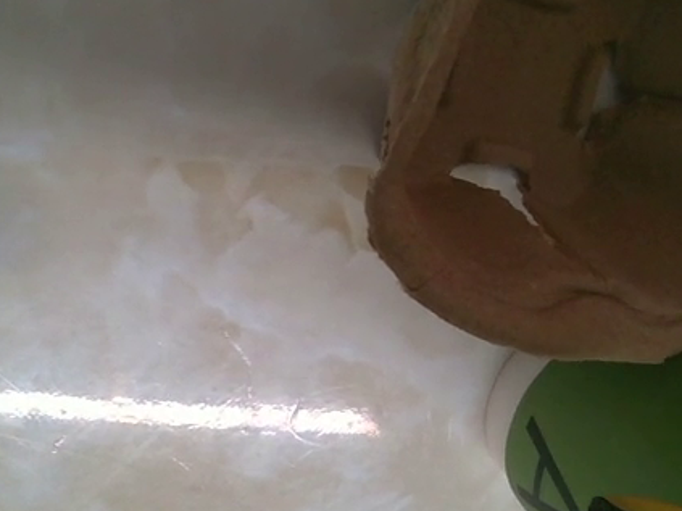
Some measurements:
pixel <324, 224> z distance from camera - 150 mm
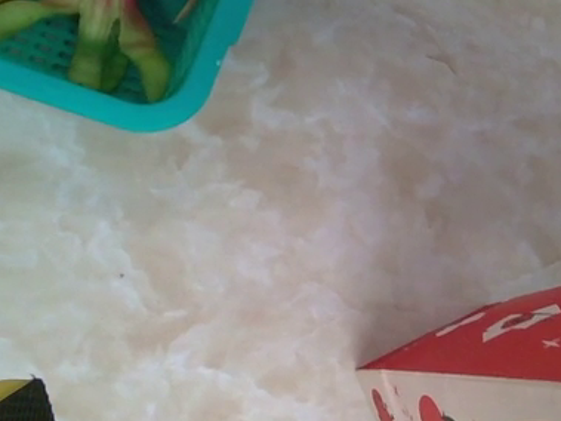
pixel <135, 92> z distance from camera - 377 mm
